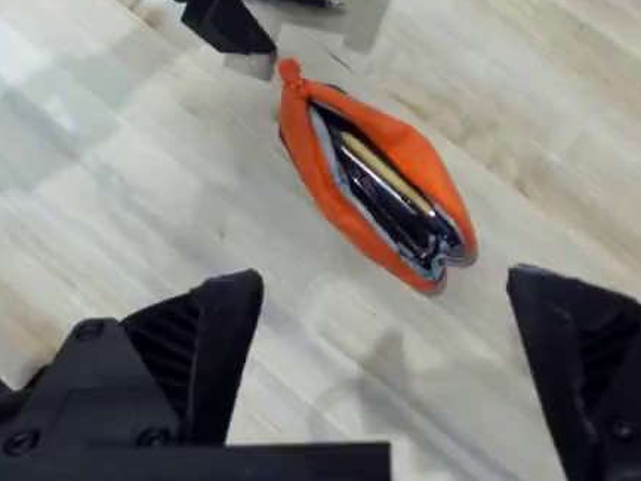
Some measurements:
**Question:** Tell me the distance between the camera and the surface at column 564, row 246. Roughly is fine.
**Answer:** Approx. 494 mm.

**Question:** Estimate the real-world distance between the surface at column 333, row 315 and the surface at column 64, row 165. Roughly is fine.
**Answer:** Approx. 316 mm.

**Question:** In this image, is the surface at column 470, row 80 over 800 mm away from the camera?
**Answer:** No.

